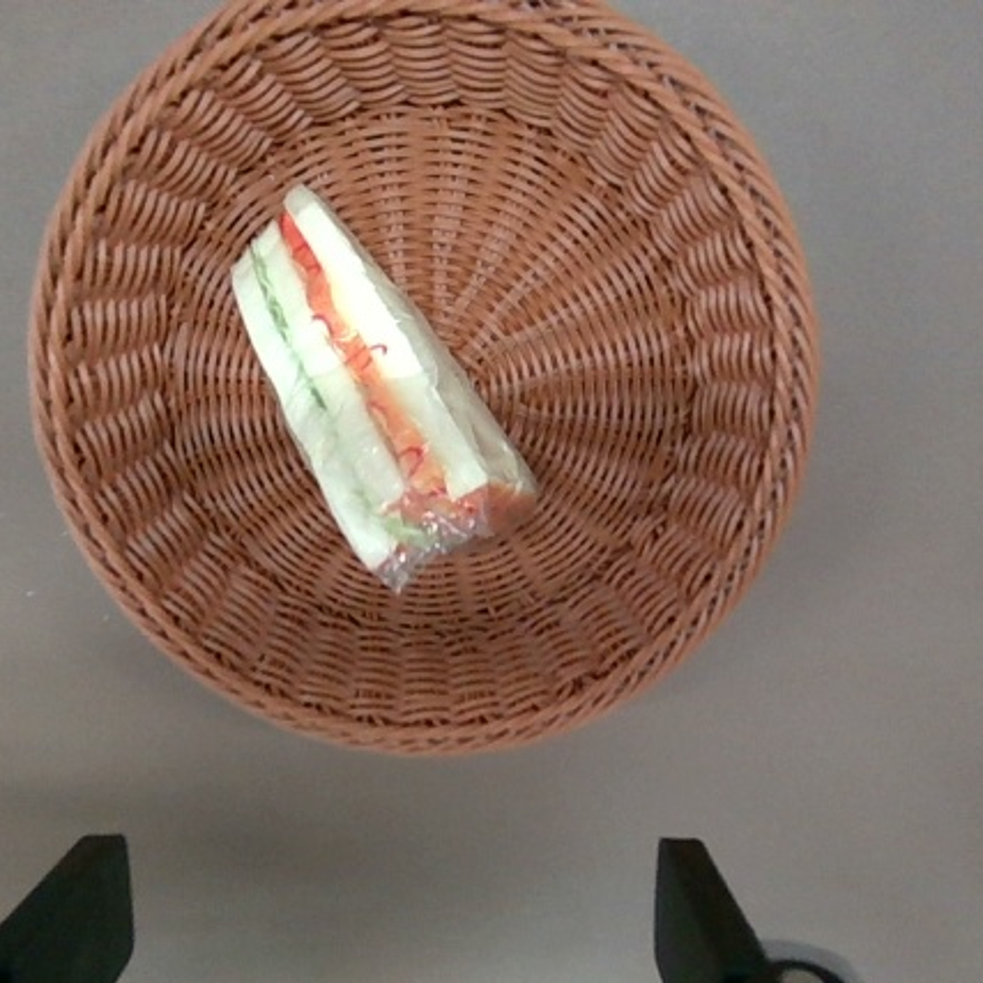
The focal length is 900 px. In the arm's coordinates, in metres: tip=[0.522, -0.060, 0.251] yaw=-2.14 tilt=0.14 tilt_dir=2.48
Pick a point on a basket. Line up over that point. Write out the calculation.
Basket: pixel (530, 159)
Going straight down, the gripper lands at: (443, 511)
Error right in the picture ≈ 0.037 m
Error up in the picture ≈ 0.143 m
Picture right, in the arm's axes = (cos(yaw), sin(yaw)) = (cos(-2.14), sin(-2.14)) = (-0.539, -0.842)
Picture up, in the arm's axes = (-sin(yaw), cos(yaw)) = (0.842, -0.539)
Move = error right × picture right + error up × picture up = 0.037 × (-0.539, -0.842) + 0.143 × (0.842, -0.539) = (0.100, -0.108) m
New position = tip + move = (0.522, -0.060) + (0.100, -0.108) = (0.622, -0.168) m
Length of the move = √(0.100² + (-0.108)²) = 0.147 m
Lined up before moving (within 0.02 m)? 0.147 ≥ 0.02, so no
